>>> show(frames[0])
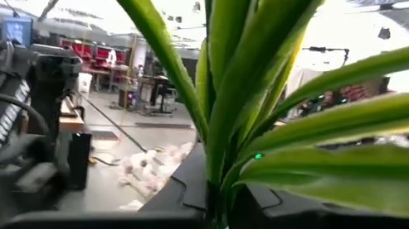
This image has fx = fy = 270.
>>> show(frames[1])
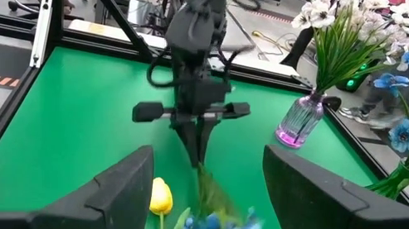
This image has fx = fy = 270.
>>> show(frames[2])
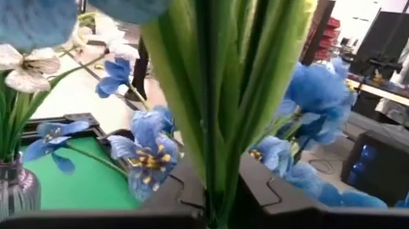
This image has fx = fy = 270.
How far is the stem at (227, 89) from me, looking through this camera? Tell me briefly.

7.5cm from the camera.

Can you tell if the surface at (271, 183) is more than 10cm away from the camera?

No.

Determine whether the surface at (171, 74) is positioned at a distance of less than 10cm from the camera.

Yes.

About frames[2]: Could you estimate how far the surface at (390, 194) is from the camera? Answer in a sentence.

The camera is 225.7cm from the surface at (390, 194).

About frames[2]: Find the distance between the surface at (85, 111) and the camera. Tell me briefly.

64.5cm or so.

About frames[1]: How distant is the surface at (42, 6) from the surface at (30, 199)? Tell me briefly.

About 45.1cm apart.

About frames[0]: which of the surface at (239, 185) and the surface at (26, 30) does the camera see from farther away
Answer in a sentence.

My answer is the surface at (26, 30).

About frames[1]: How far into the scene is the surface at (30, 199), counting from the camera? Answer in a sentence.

It's 32.1cm away.

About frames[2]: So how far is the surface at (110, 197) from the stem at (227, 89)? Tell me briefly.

Just about 39.9cm.

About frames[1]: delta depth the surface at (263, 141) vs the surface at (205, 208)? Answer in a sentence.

My estimate is 19.2cm.

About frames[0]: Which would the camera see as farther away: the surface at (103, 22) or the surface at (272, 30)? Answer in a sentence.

My answer is the surface at (103, 22).

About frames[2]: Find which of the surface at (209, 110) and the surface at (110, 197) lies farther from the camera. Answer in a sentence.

The surface at (110, 197) is further.

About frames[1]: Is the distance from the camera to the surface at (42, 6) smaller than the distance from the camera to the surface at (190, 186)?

No.

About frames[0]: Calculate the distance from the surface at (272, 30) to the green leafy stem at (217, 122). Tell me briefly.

2.9cm or so.

